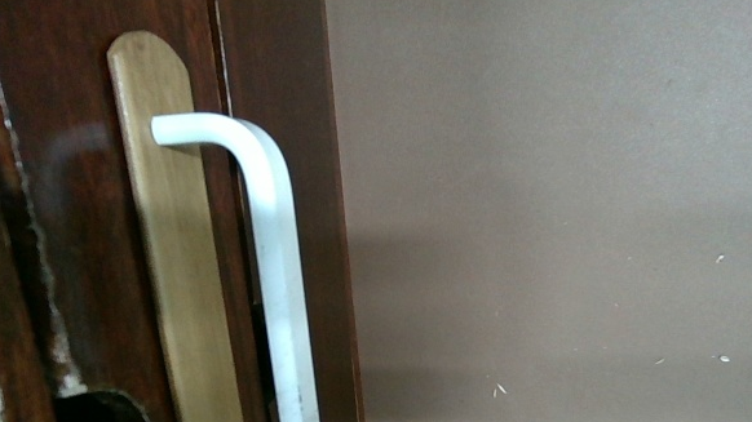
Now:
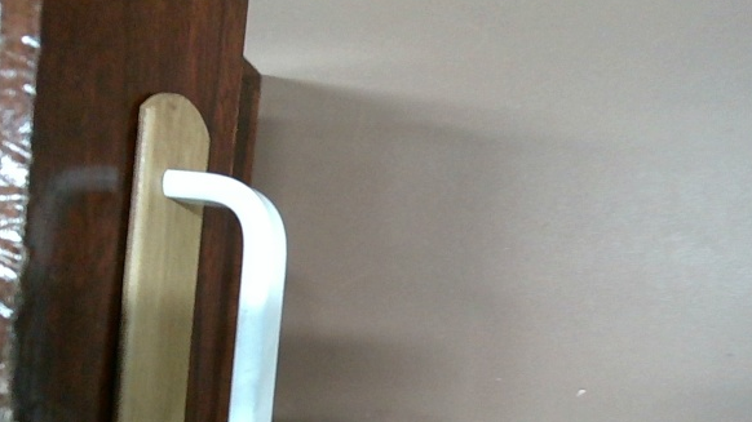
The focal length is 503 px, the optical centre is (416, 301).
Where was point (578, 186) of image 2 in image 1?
[707, 28]
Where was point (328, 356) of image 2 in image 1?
[447, 263]
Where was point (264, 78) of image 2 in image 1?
out of view
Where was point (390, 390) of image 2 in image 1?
[516, 286]
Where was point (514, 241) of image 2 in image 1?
[635, 108]
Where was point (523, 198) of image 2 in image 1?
[642, 55]
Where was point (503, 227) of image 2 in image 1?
[621, 94]
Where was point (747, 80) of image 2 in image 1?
out of view
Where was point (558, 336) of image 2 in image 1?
[692, 204]
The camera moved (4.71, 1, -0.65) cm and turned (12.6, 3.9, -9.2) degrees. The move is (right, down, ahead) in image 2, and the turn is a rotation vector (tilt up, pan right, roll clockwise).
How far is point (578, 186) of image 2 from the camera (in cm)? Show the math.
Match in image 1: (707, 28)
Lens distortion: small
Without the rotation = (707, 28) rotated by (-12.6, -3.9, 9.2) degrees = (670, 205)
Shift in x = 670 - 578 = 92 px
Pixels from centre = 670 - 416 = 254 px
Depth = (focal length * move right - pixels from centre * move ahead) / shift = (503 * 4.71 - 254 * (-0.65)) / 92 = (2369.13 - (-165.1)) / 92 = 2534.23 / 92 = 27.5 cm
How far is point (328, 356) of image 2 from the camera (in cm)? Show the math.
Match in image 1: (447, 263)
Lens distortion: small
Without the rotation = (447, 263) rotated by (-12.6, -3.9, 9.2) degrees = (410, 376)
Shift in x = 410 - 328 = 82 px
Pixels from centre = 410 - 416 = -6 px
Depth = (focal length * move right - pixels from centre * move ahead) / shift = (503 * 4.71 - (-6) * (-0.65)) / 82 = (2369.13 - 3.9) / 82 = 2365.23 / 82 = 28.8 cm
